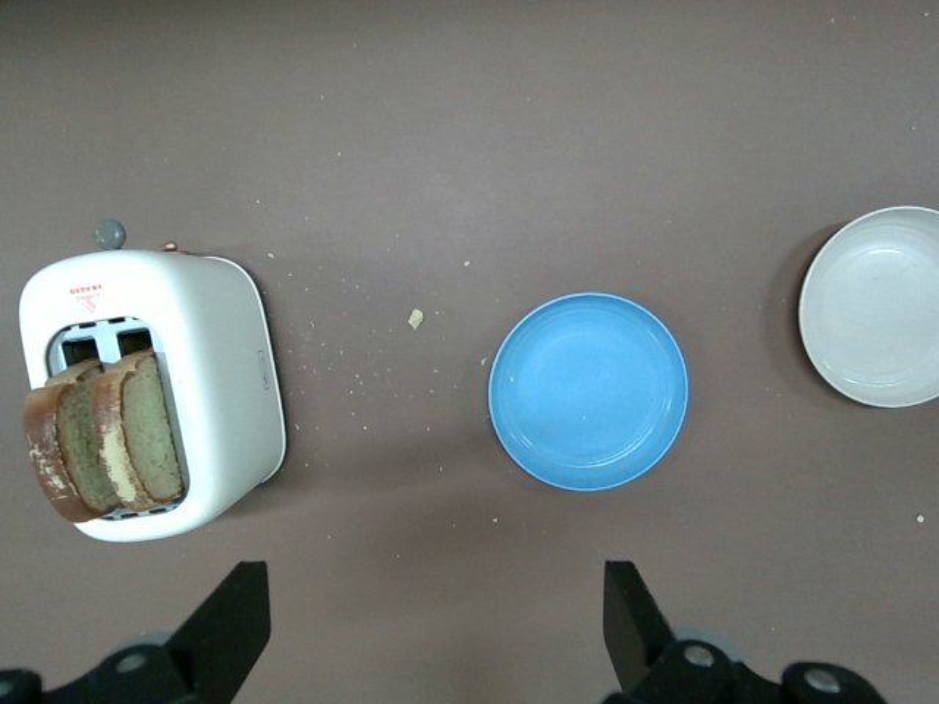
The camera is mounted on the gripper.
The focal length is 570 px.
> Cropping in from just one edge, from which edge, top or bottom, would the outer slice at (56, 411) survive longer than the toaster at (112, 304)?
top
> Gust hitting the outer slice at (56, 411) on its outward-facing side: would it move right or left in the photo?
right
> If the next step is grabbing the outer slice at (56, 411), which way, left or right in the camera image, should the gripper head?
left
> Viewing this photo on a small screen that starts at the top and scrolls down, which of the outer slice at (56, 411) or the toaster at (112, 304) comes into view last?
the outer slice
